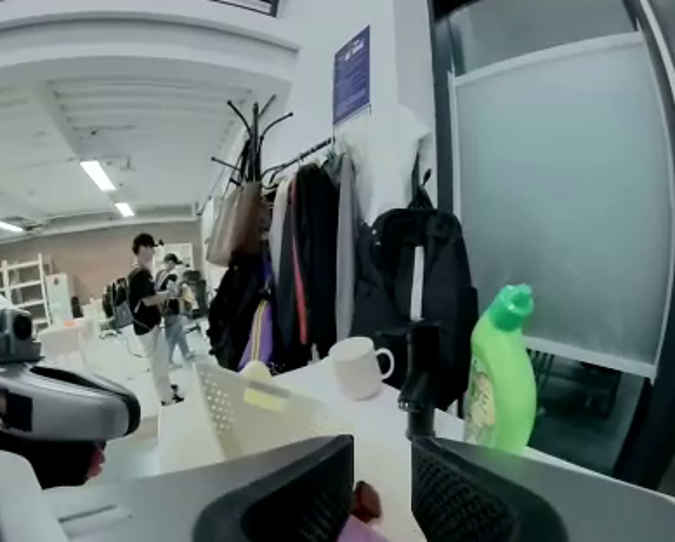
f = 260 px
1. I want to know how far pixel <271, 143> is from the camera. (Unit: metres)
Its depth is about 2.075 metres.
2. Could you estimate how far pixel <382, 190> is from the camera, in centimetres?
That's 81.6 centimetres.
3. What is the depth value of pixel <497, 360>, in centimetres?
Looks like 19.3 centimetres.
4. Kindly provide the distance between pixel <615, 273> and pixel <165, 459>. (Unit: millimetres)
Roughly 1300 millimetres.
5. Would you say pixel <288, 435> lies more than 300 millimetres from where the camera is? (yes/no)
yes
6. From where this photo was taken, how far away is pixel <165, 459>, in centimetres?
The camera is 31.7 centimetres from pixel <165, 459>.
